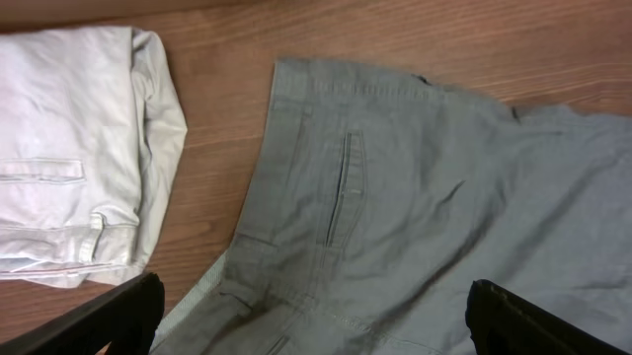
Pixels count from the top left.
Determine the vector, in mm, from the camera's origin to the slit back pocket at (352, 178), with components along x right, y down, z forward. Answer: [40, 1, 371]
